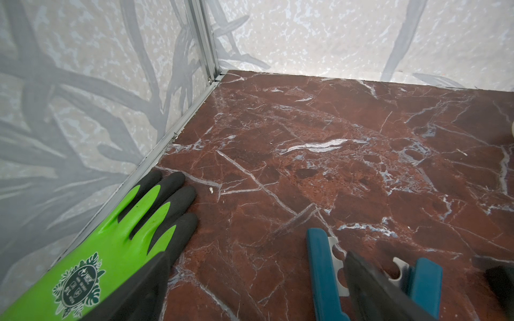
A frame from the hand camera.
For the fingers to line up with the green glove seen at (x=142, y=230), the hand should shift 112 millimeters to the left.
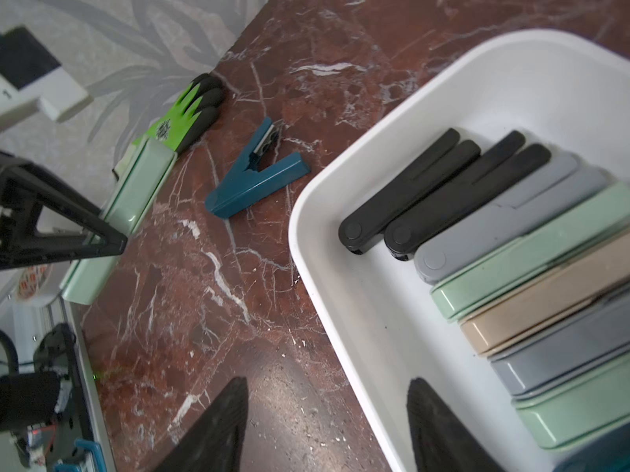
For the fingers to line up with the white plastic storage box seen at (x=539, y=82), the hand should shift 165 millimeters to the right.
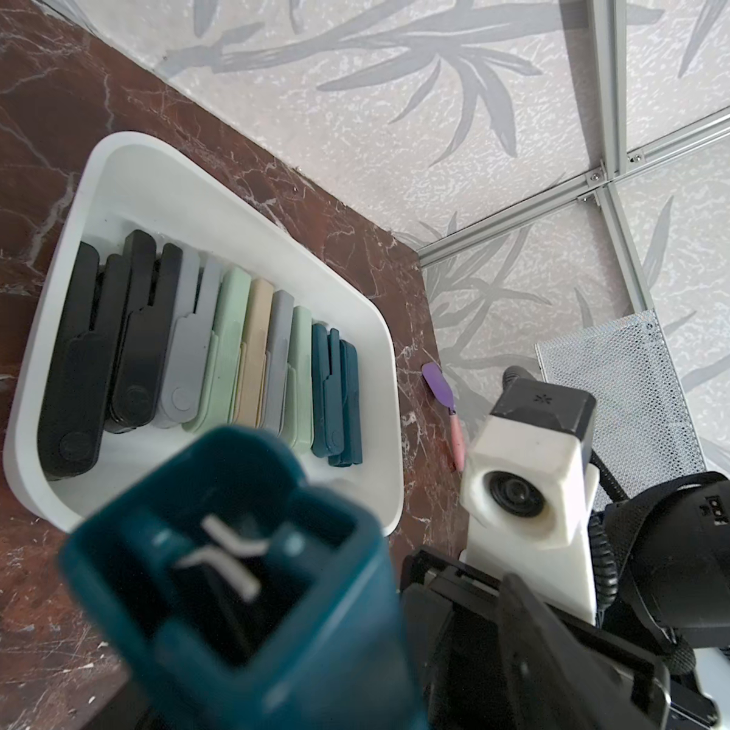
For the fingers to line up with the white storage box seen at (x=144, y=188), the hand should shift 166 millimeters to the left.
